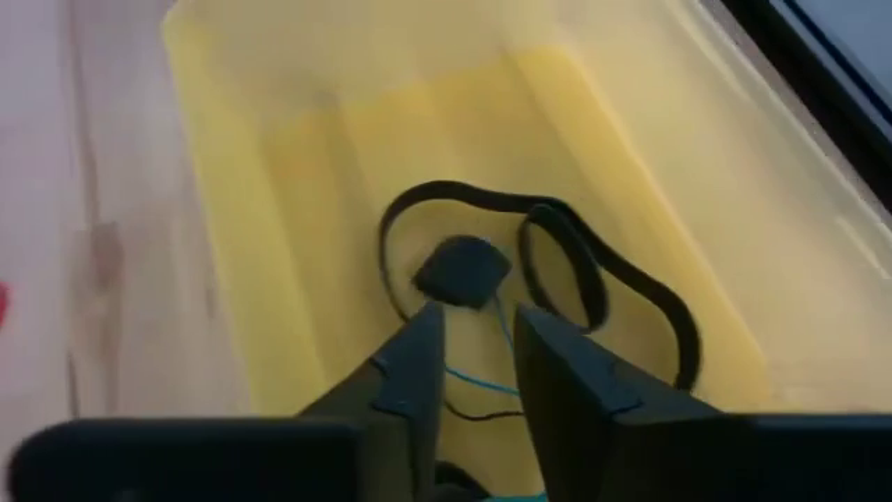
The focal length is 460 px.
Q1. Operator question: how far should I jog the arm left/right and up/down to center on the shallow translucent yellow plastic bin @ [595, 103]? (Unit: cm) Roughly is fine. Don't use digits.
A1. Right seven centimetres; up four centimetres

